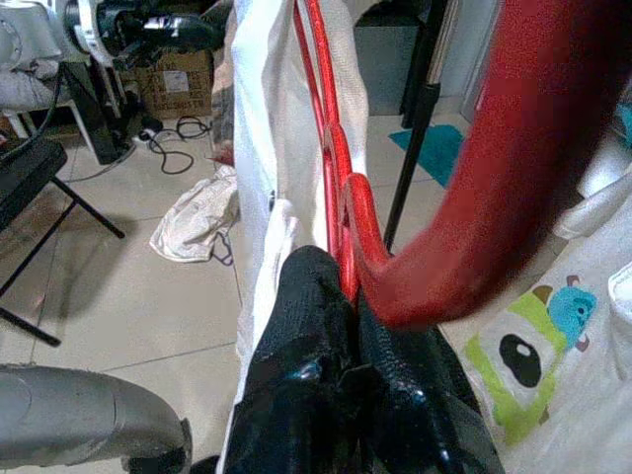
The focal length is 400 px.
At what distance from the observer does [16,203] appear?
0.90 m

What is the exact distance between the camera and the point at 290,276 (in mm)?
81

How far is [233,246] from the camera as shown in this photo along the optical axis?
1263 millimetres

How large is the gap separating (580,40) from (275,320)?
61 millimetres

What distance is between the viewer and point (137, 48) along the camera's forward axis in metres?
0.36

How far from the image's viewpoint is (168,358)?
99.8 centimetres

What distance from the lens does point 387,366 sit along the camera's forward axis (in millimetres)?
67

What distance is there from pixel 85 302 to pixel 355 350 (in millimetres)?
1240

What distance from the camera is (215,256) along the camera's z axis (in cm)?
123.3

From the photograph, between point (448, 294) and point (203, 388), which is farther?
point (203, 388)

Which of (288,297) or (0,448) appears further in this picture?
(0,448)

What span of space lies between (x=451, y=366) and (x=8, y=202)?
1.08 meters

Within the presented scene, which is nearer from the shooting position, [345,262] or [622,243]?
[345,262]

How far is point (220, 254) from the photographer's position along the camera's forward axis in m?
1.24

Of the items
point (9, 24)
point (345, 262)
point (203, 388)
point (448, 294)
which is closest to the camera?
point (448, 294)

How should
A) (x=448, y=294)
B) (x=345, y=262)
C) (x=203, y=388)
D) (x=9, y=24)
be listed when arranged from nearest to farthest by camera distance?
(x=448, y=294), (x=345, y=262), (x=9, y=24), (x=203, y=388)

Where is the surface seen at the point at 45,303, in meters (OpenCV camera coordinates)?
(-0.757, 0.201, 1.110)

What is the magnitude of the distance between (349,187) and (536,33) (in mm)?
52

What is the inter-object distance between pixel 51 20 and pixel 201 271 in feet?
2.95

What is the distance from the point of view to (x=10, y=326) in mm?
1057

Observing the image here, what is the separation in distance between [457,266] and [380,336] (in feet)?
0.06

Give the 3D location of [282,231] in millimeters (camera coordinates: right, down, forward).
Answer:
(-10, 0, 130)

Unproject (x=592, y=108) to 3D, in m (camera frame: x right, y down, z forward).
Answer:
(0.037, -0.017, 0.052)
